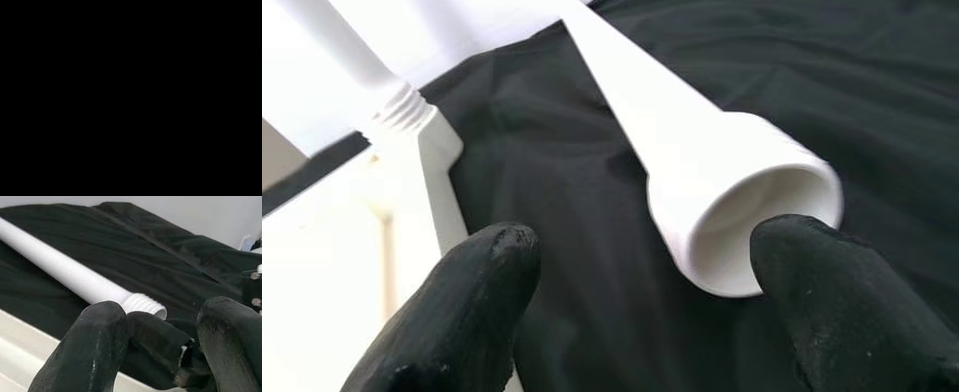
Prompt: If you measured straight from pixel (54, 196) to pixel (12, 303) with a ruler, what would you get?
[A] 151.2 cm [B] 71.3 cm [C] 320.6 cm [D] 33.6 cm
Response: D

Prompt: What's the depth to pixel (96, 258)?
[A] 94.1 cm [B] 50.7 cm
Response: B

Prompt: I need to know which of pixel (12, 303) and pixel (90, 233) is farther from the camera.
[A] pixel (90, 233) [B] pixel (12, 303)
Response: A

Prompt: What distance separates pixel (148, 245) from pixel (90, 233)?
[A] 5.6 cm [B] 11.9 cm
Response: B

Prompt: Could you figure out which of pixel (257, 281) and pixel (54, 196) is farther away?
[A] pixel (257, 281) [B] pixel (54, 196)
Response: B

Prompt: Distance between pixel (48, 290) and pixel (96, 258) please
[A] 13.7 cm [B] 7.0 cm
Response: A

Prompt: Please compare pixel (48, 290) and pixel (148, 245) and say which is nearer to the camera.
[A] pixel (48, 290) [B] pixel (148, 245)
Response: A

